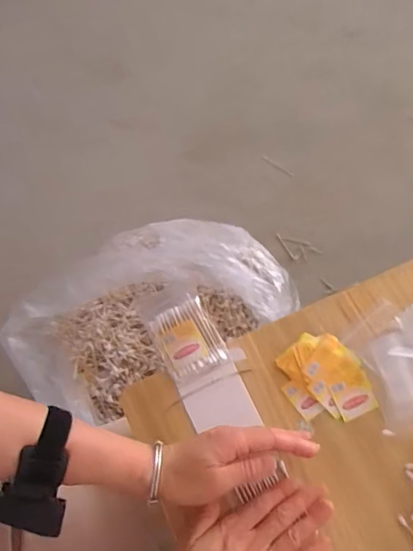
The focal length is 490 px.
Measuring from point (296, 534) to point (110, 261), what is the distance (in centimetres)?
62.1

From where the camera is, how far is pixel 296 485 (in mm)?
409

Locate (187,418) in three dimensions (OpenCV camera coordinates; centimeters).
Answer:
(-1.8, 13.9, 46.0)

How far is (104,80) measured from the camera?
1.350 meters

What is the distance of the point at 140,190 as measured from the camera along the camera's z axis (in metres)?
1.488

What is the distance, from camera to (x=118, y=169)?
1.477m

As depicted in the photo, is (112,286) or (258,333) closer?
(258,333)

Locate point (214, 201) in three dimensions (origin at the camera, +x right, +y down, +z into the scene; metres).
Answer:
(0.023, -0.201, 1.466)

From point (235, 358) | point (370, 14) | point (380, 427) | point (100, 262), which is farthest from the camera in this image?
point (370, 14)

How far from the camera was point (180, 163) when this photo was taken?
1.443m

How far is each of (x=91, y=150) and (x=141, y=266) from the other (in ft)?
2.231

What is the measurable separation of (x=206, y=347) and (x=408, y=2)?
1165mm

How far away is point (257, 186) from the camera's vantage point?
4.761 feet

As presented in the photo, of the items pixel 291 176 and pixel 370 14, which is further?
pixel 291 176

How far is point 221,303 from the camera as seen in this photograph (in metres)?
0.899

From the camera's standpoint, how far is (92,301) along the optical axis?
92.0 centimetres

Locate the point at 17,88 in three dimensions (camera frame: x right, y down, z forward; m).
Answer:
(-0.478, -0.457, 1.357)

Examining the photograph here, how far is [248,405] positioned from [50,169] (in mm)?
1201

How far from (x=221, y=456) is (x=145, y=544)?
0.176 m

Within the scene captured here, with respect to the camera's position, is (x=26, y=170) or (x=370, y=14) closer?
(x=370, y=14)

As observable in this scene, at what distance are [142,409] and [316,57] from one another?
112.6cm

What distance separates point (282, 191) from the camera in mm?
1452

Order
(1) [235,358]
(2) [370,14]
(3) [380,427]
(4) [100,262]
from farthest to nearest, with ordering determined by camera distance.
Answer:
1. (2) [370,14]
2. (4) [100,262]
3. (1) [235,358]
4. (3) [380,427]
